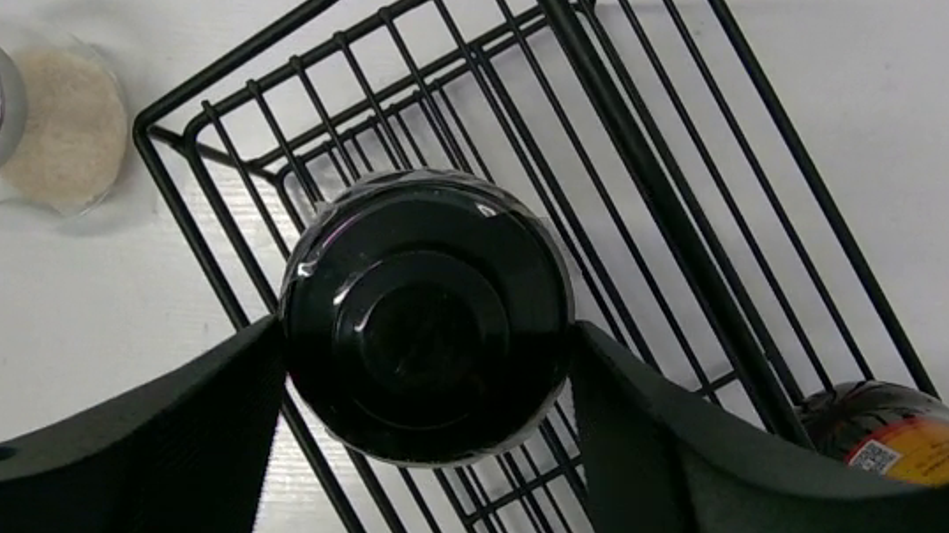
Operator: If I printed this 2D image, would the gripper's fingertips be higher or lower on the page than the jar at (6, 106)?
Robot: lower
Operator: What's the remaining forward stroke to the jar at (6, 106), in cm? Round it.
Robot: approx. 14 cm
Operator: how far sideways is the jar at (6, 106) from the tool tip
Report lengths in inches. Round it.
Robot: left 7 in
